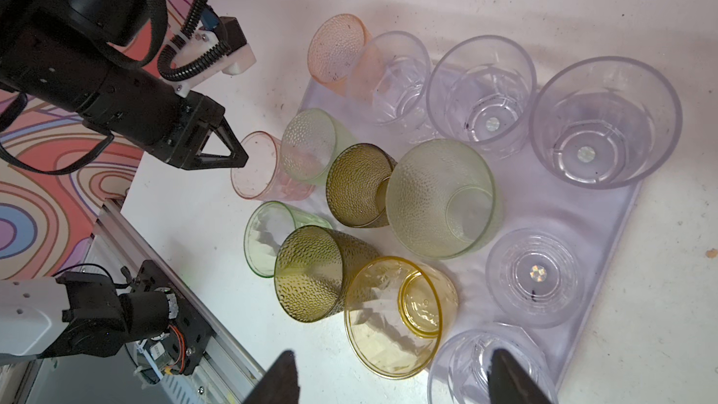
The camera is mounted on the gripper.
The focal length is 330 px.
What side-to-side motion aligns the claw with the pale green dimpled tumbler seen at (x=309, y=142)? 0.077 m left
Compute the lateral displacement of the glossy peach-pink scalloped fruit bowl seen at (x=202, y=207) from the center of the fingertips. glossy peach-pink scalloped fruit bowl not found
